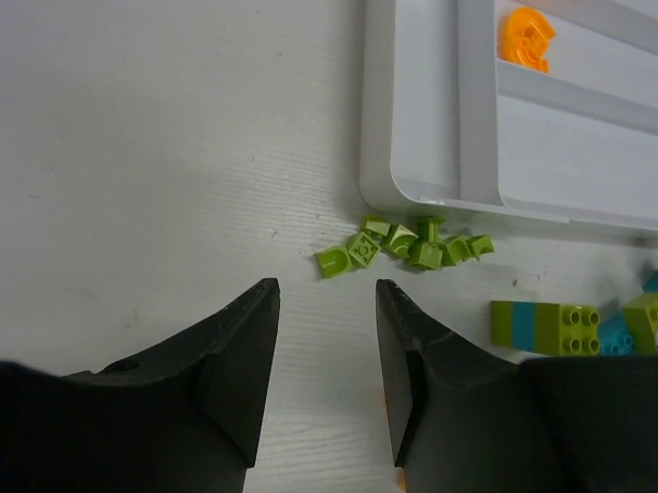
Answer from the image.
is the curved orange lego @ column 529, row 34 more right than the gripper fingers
Yes.

